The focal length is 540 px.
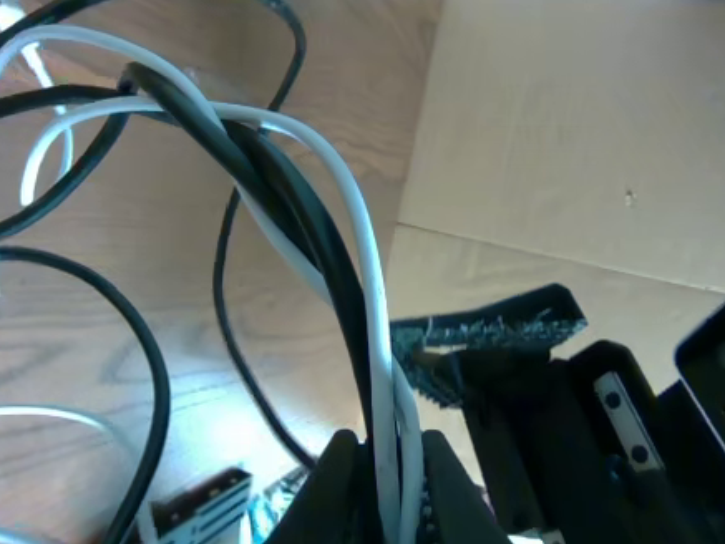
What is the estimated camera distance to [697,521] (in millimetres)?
150

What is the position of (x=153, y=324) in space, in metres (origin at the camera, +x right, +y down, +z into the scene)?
(-0.186, 0.047, 0.490)

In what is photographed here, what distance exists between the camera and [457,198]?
35.75 inches

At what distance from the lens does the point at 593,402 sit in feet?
0.61

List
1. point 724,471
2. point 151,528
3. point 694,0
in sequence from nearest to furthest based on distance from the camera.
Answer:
1. point 724,471
2. point 151,528
3. point 694,0

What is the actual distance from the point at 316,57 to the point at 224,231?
0.23 meters

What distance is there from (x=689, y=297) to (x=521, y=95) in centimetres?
40.2

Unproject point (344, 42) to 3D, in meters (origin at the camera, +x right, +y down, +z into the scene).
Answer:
(-0.022, -0.281, 0.657)

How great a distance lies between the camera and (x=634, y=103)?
30.80 inches

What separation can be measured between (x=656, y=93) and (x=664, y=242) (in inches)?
8.72

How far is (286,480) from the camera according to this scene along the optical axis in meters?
0.79

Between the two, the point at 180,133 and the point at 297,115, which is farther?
the point at 297,115

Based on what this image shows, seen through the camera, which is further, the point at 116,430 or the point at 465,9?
the point at 465,9

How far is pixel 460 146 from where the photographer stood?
90.1cm

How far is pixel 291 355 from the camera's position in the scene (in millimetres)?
730

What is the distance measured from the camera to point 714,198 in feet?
2.44

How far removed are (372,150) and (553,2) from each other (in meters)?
0.38
